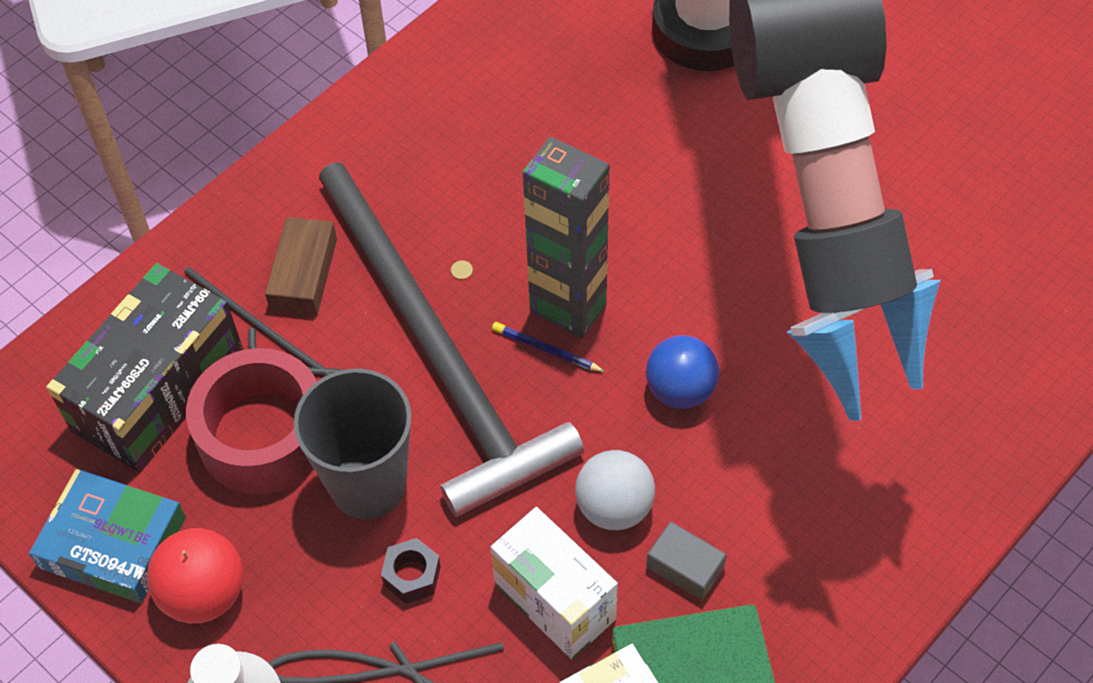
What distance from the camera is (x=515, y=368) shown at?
4.352ft

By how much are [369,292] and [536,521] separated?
0.286 metres

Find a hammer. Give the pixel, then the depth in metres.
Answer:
(449, 365), 1.299 metres

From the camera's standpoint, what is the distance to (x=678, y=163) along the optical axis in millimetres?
1430

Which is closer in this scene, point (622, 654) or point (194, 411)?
point (622, 654)

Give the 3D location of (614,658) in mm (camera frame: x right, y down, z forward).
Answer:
(41, 192, 1006)

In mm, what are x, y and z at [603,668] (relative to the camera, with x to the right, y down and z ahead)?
(34, 197, 1003)

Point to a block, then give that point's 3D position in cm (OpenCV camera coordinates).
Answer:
[686,560], at (10.2, 15.9, 121.0)

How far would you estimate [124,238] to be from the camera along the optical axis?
243.6 cm

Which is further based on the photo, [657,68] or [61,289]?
[61,289]

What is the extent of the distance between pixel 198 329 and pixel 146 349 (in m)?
0.042

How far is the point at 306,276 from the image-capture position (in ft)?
4.413

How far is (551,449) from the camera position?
125.9 cm

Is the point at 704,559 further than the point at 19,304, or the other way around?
the point at 19,304

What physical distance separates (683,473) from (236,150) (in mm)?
1423

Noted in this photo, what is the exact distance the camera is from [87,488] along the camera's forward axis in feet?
4.090

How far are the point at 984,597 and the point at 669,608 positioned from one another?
1.024m

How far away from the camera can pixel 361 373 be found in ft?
3.961

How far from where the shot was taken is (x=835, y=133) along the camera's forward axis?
102.2 cm
